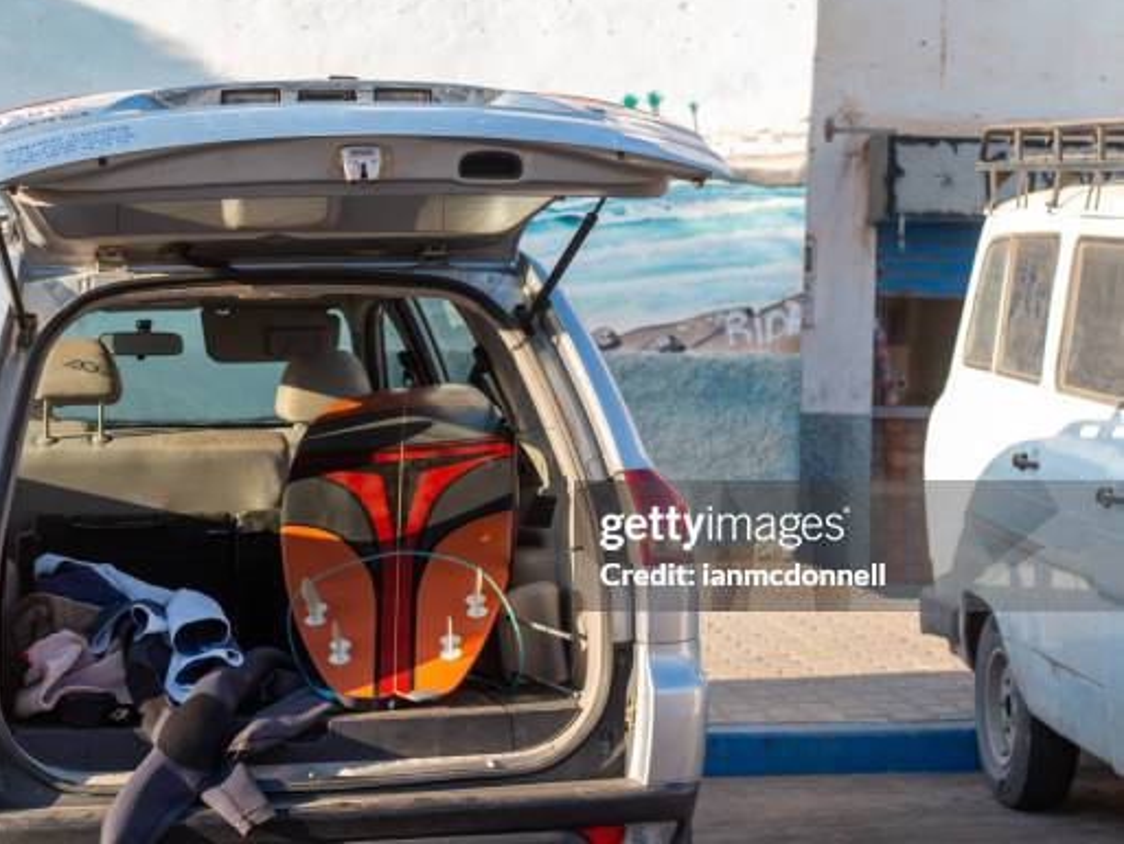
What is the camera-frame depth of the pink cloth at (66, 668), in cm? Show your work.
Edge pixels: (14, 699), (132, 700)
Physical size across the view: about 27.0 cm
Apparent size = sqrt((132 - 14)^2 + (700 - 699)^2) = 118 px
Focal length: about 2120 px
Depth = focal length * physical size / apparent size = 2120 * 27.0 / 118 = 485.1 cm
